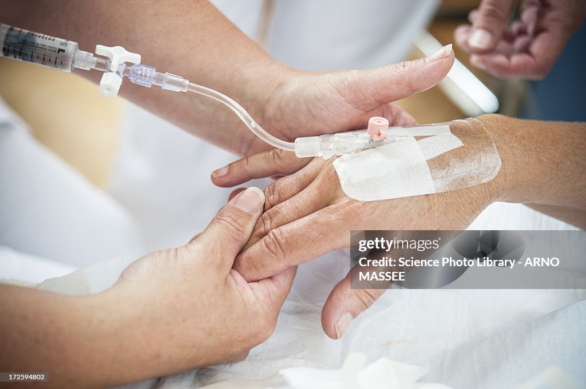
I'd like to know the distance between the medical tape seen at 415,164 and the iv tubing seen at 242,116.
110 mm
What's the camera's distance to the iv tubing seen at 242,116?
417 mm
How long do you think the medical tape seen at 415,164 is?
84 mm
What's the range from the camera to the medical tape seen at 415,164?
370 mm
